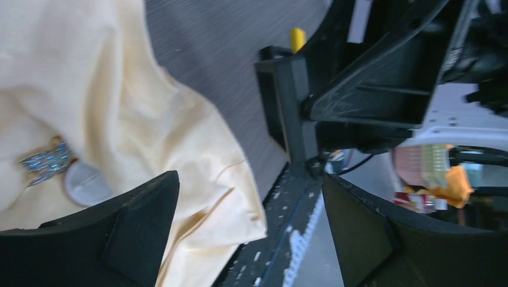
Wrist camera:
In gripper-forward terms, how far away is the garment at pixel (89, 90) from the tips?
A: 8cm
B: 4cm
B: 4cm
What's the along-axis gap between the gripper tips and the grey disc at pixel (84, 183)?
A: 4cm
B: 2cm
B: 2cm
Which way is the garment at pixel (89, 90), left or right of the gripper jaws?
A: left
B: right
A: left
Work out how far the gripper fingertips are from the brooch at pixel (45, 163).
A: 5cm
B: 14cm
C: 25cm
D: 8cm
B: 14cm
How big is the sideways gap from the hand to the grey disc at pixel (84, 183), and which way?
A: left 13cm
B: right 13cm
A: left 13cm
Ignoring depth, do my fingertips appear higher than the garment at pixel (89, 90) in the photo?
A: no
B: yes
A: no
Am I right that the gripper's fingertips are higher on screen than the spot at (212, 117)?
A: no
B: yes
A: no
